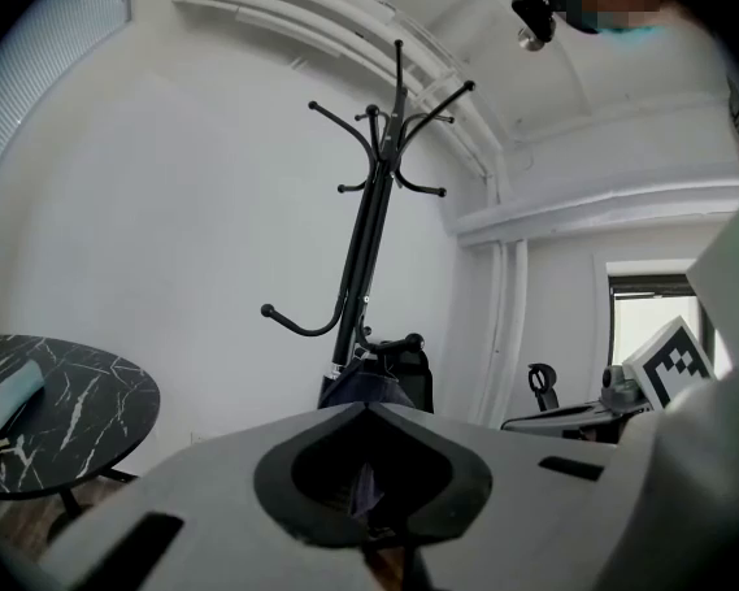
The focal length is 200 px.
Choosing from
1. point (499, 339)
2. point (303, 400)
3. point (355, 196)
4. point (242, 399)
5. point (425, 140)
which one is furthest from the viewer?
point (425, 140)

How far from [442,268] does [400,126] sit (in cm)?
122.8

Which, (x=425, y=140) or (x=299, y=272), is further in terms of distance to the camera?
(x=425, y=140)

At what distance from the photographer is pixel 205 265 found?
2.141 ft

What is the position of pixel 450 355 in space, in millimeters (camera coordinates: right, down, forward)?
(673, 493, 1524)

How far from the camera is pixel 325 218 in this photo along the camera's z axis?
956 mm

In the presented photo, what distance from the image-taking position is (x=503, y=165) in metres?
1.284

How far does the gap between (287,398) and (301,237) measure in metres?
0.770

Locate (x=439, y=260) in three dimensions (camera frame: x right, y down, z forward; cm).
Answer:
(54.0, -27.3, 146.2)

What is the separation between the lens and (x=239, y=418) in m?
0.679

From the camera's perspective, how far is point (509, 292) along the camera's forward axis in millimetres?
1320

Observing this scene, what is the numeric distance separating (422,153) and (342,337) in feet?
5.758

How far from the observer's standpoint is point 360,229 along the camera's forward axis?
1.074 ft

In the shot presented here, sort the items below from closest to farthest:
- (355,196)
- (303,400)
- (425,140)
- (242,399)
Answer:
(242,399)
(303,400)
(355,196)
(425,140)

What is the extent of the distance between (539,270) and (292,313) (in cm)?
174.1

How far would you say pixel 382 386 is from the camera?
7.57 inches

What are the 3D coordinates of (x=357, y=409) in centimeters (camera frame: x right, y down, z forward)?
(-0.6, 6.1, 9.4)

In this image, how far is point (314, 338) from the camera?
0.902 meters

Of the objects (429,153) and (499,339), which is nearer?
(499,339)

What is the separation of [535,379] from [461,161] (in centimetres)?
203.8

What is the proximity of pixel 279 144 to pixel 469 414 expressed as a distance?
2.108 meters

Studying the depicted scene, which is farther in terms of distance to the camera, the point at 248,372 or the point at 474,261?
the point at 474,261

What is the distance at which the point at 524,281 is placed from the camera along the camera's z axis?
1.241 metres
